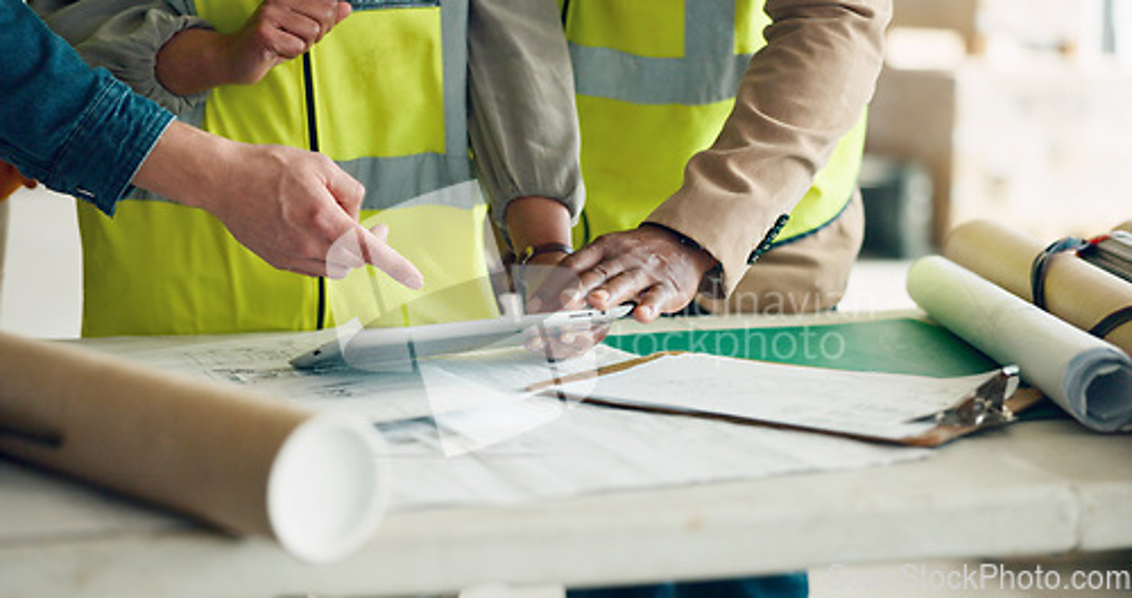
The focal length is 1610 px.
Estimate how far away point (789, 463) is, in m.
0.879
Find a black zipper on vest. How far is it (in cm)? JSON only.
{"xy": [313, 148], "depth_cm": 132.0}
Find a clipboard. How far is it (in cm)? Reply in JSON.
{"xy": [940, 433], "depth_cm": 91.7}
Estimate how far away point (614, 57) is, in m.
1.410
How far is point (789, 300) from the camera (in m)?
1.402
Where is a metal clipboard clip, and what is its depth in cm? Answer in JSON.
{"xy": [983, 402], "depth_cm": 96.8}
